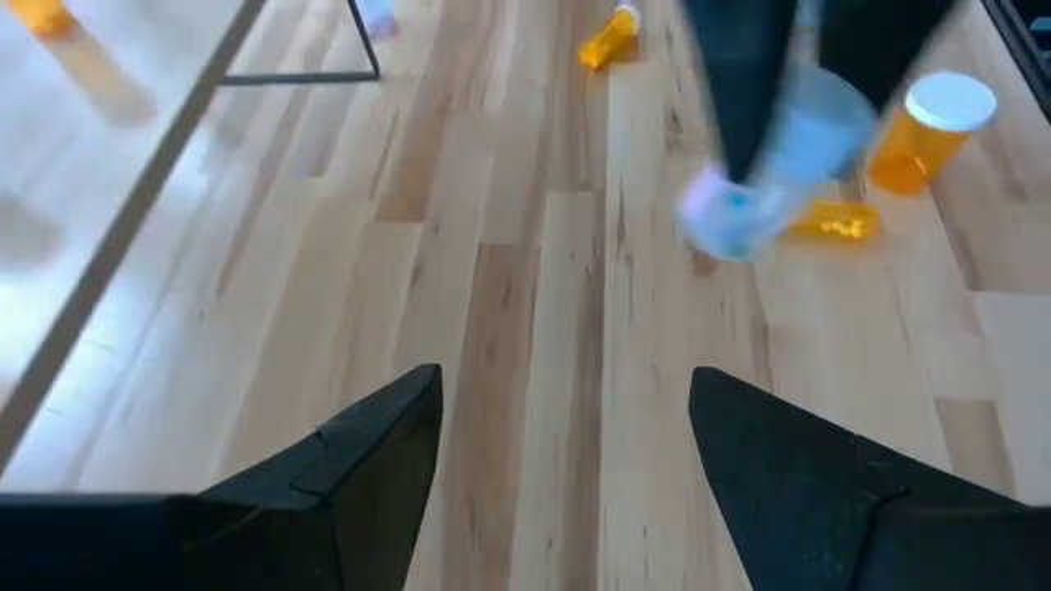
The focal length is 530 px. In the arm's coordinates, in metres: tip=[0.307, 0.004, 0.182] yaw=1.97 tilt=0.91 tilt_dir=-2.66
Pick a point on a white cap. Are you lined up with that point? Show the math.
White cap: pixel (950, 100)
Where the gripper would land if it went straight down: (589, 538)
Offset right in the image ≈ 0.232 m
Offset up in the image ≈ 0.231 m
Image right, in the arm's axes = (cos(yaw), sin(yaw)) = (cos(1.97), sin(1.97)) = (-0.389, 0.921)
Image up, in the arm's axes = (-sin(yaw), cos(yaw)) = (-0.921, -0.389)
Move = offset right × image right + offset up × image up = 0.232 × (-0.389, 0.921) + 0.231 × (-0.921, -0.389) = (-0.303, 0.124) m
Goal = tip + move = (0.307, 0.004) + (-0.303, 0.124) = (0.004, 0.128) m
Length of the move = √((-0.303)² + 0.124²) = 0.327 m
Lined up (within 0.02 m)? 0.327 ≥ 0.02, so no
